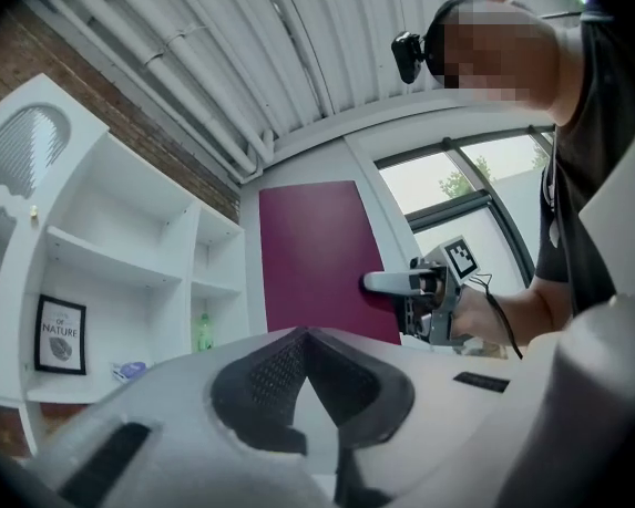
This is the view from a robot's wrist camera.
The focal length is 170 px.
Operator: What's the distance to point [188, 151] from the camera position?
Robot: about 85.7 cm
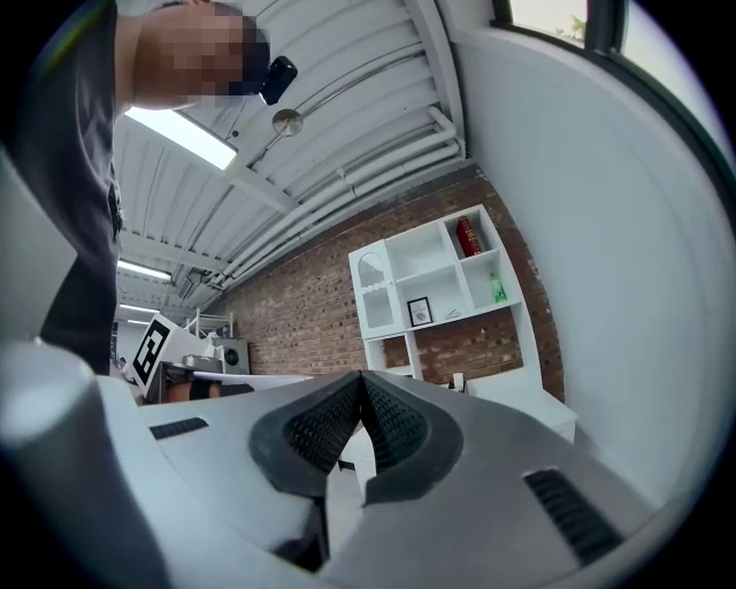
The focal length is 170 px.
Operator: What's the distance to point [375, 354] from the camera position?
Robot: about 119.3 cm
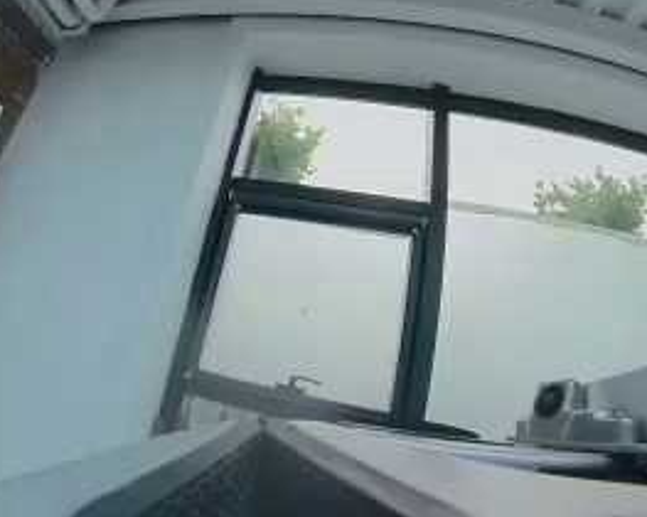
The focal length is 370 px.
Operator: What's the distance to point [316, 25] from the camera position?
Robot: about 153.6 cm
